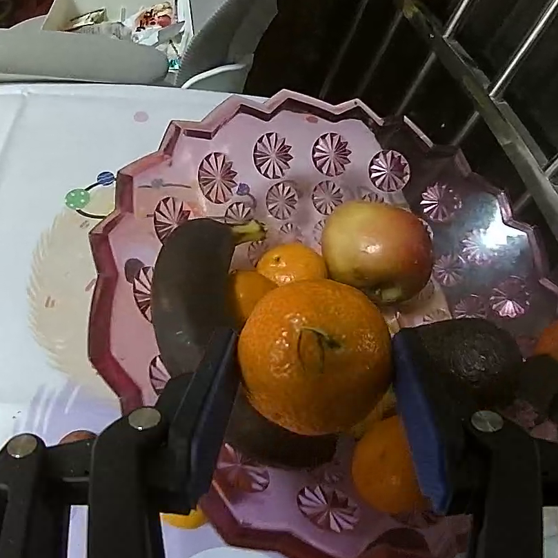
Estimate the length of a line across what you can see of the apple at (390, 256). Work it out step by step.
Actual span ≈ 6.9 cm
Edge pixels: (326, 220), (429, 278)
Apparent span = sqrt((429 - 326)^2 + (278 - 220)^2) = 118 px
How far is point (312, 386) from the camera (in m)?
0.10
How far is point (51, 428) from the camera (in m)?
0.17
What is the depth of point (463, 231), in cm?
29.0
